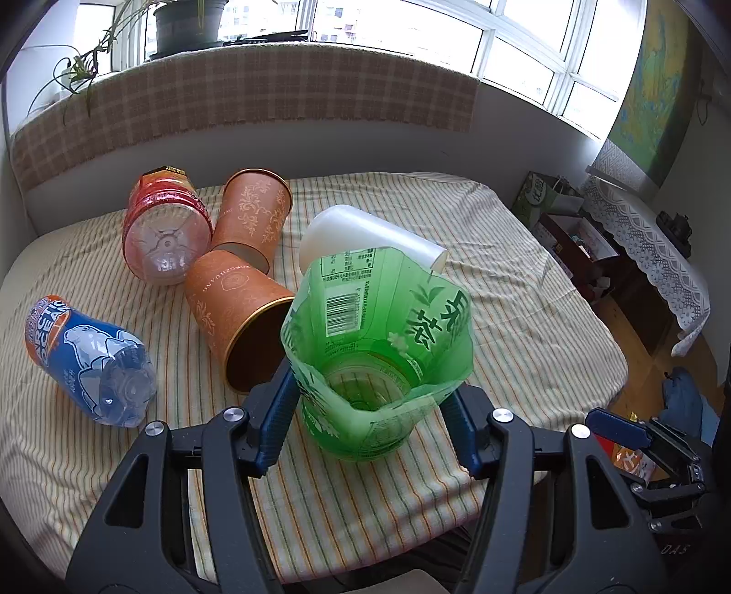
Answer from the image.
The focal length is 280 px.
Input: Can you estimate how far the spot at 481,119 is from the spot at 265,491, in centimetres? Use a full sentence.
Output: The spot at 265,491 and the spot at 481,119 are 68 centimetres apart.
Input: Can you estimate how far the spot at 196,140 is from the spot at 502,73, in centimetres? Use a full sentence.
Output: The spot at 502,73 and the spot at 196,140 are 160 centimetres apart.
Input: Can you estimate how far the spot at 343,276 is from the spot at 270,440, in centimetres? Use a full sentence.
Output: The spot at 270,440 and the spot at 343,276 are 6 centimetres apart.
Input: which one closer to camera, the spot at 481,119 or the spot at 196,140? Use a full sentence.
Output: Measured from the camera, the closer of the spot at 481,119 and the spot at 196,140 is the spot at 196,140.
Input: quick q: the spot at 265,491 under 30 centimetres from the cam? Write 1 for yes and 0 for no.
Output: 1
